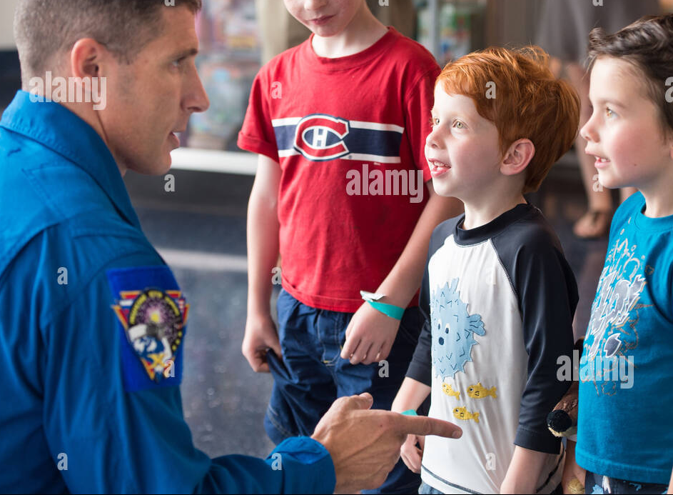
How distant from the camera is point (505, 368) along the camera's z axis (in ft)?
4.38

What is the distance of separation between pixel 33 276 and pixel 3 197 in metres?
0.10

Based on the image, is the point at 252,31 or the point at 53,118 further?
the point at 252,31

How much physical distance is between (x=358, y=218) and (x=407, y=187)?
0.10 metres

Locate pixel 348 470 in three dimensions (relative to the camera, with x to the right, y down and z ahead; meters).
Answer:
(0.02, 0.28, 1.19)

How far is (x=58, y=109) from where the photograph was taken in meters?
1.10

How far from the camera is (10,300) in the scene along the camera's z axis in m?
0.99

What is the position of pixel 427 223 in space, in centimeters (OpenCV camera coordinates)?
(16, -4, 160)

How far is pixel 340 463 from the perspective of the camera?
1188 mm

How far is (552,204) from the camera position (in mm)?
4335

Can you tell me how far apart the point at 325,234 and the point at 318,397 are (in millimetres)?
312

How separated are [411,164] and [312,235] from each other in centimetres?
23

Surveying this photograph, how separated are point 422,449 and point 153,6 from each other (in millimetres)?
835

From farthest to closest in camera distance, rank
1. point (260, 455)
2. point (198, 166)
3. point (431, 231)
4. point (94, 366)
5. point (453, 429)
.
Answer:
1. point (198, 166)
2. point (260, 455)
3. point (431, 231)
4. point (453, 429)
5. point (94, 366)

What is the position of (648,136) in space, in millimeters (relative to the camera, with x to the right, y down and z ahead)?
(410, -145, 1193)

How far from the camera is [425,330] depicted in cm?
149

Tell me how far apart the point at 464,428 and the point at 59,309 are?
662mm

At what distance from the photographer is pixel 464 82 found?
1.38m

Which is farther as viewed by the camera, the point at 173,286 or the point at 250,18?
the point at 250,18

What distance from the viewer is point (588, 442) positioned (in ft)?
4.18

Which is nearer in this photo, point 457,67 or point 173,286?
point 173,286

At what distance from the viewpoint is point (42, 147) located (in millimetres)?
1082

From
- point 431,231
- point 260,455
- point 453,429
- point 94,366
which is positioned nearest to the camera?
point 94,366
